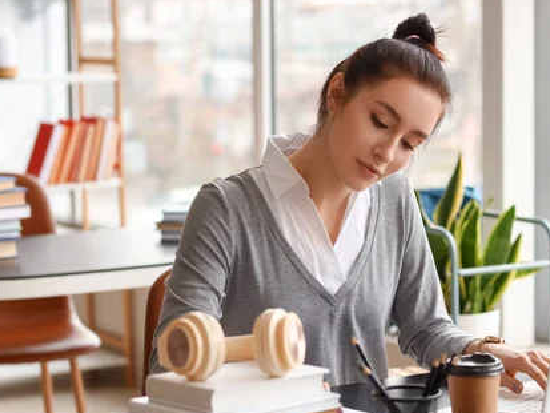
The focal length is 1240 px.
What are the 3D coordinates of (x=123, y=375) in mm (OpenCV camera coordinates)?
(-617, 684, 5046)

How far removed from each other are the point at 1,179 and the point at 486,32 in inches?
55.2

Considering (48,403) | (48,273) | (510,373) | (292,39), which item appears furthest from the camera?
(292,39)

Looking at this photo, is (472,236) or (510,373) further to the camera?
(472,236)

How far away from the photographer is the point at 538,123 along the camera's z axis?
11.6 ft

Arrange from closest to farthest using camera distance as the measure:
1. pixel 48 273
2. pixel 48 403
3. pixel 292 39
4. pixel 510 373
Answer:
pixel 510 373 < pixel 48 273 < pixel 48 403 < pixel 292 39

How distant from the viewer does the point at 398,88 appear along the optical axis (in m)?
1.79

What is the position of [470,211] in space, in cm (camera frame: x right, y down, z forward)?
(50, 1, 319)

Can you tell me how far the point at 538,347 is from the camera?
357cm

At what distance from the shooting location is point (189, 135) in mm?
5155

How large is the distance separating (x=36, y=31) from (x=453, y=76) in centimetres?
268

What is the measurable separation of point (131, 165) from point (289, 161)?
3.49 meters

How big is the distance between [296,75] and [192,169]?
0.76 meters

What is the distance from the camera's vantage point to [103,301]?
5308mm

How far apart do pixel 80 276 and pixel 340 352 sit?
123 cm

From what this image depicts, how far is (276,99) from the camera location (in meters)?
4.76

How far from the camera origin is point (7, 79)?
184 inches

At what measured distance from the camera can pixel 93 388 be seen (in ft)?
16.0

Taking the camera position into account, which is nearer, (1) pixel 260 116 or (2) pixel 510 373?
(2) pixel 510 373

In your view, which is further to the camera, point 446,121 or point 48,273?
point 446,121

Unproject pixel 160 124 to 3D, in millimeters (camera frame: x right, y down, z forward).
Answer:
(-486, -348, 5282)

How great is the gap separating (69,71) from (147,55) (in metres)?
0.64

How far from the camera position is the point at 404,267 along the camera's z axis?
2.09 metres
